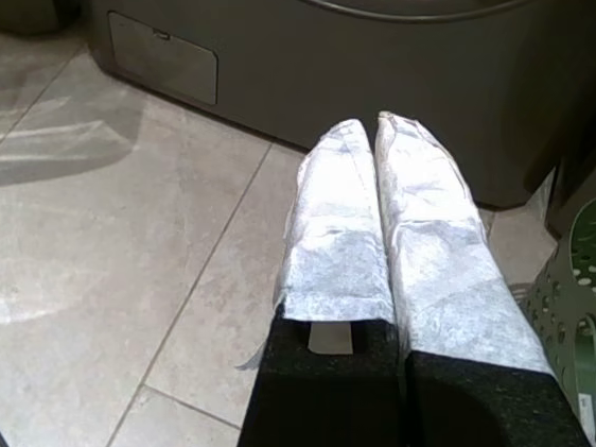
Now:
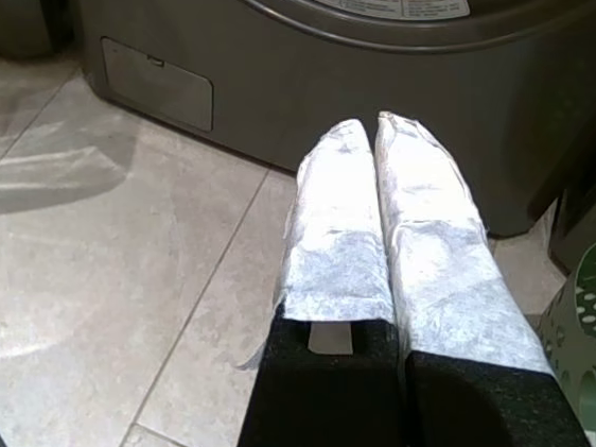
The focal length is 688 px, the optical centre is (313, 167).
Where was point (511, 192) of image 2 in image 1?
[508, 165]
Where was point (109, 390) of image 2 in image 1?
[118, 352]
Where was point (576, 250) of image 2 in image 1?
[571, 211]
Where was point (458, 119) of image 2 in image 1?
[457, 88]
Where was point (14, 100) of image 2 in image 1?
[21, 75]
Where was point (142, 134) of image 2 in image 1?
[148, 108]
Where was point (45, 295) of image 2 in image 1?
[54, 262]
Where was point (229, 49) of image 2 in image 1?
[234, 21]
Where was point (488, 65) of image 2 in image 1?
[486, 33]
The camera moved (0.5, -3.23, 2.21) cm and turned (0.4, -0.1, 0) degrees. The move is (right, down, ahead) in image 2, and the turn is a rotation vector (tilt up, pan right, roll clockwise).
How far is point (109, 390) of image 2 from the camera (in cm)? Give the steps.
In image 1: (118, 352)
Lens distortion: small
Corrected for the turn = (118, 352) rotated by (-0.4, 0.1, 0) degrees = (119, 357)
Disparity in y = 357 - 390 = -33 px
Pixels from centre = 357 - 167 = 190 px
Depth = (focal length * move down - pixels from centre * move ahead) / disparity = (688 * (-3.23) - 190 * 2.21) / (-33) = (-2222.24 - 419.9) / (-33) = -2642.14 / (-33) = 80.1 cm
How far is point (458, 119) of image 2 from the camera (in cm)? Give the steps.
In image 1: (457, 88)
Lens distortion: small
Corrected for the turn = (457, 88) rotated by (-0.4, 0.1, 0) degrees = (458, 93)
Disparity in y = 93 - 119 = -26 px
Pixels from centre = 93 - 167 = -74 px
Depth = (focal length * move down - pixels from centre * move ahead) / disparity = (688 * (-3.23) - (-74) * 2.21) / (-26) = (-2222.24 - (-163.54)) / (-26) = -2058.7 / (-26) = 79.2 cm
